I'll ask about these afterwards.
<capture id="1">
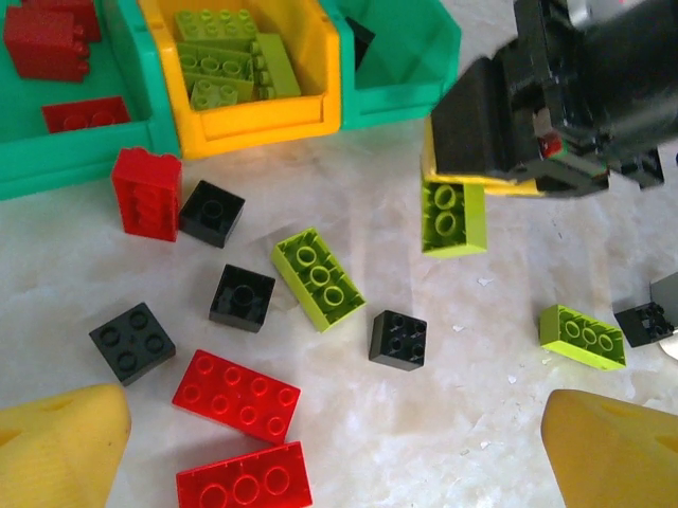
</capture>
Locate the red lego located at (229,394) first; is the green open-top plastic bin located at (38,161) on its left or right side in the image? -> left
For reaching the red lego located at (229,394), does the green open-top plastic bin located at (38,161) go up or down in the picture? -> down
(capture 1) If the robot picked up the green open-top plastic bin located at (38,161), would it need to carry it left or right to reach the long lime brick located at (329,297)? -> right
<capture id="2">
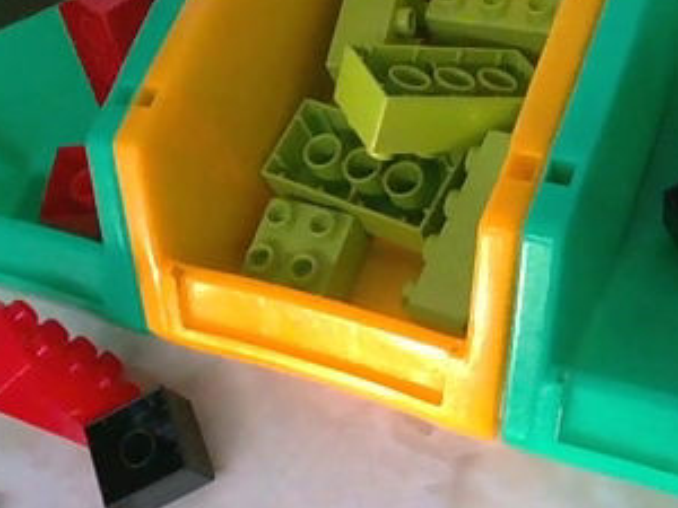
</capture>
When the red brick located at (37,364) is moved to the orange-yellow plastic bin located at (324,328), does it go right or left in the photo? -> right
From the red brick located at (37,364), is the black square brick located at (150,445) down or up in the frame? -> down
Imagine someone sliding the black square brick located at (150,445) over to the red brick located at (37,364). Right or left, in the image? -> left
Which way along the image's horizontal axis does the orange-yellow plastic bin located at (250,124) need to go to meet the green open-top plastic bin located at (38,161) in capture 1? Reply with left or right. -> left
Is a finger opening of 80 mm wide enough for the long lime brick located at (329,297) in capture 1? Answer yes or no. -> Yes
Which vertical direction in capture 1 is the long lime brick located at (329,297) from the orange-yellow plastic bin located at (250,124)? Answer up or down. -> down
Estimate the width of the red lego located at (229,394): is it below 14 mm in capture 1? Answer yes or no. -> No
